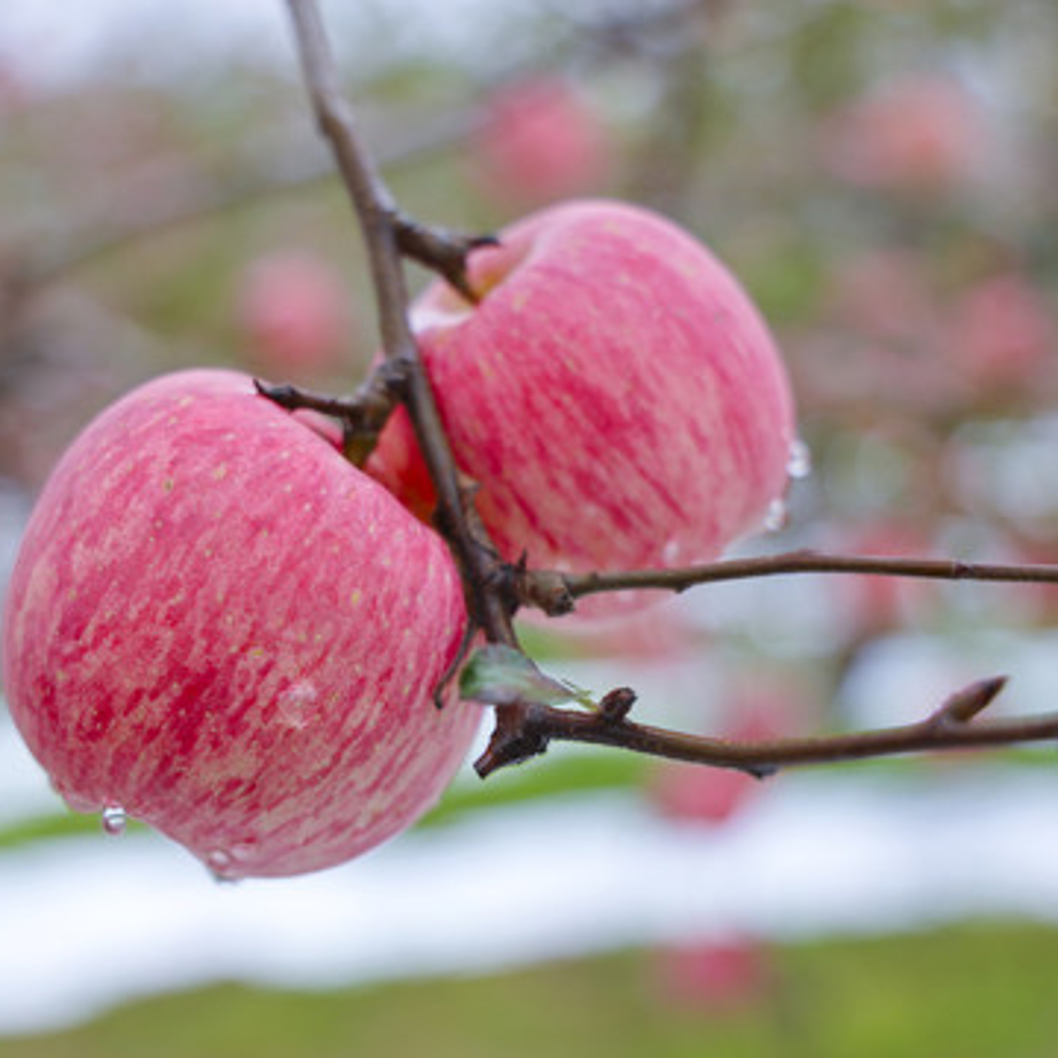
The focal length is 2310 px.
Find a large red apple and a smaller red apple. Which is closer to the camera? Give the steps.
Large red apple: at (233, 636), depth ≈ 35.8 cm
Smaller red apple: at (603, 395), depth ≈ 40.2 cm
Depths: 35.8 < 40.2
Closer: large red apple
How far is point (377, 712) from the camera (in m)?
0.362
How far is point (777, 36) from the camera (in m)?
1.145
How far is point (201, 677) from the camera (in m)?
0.358
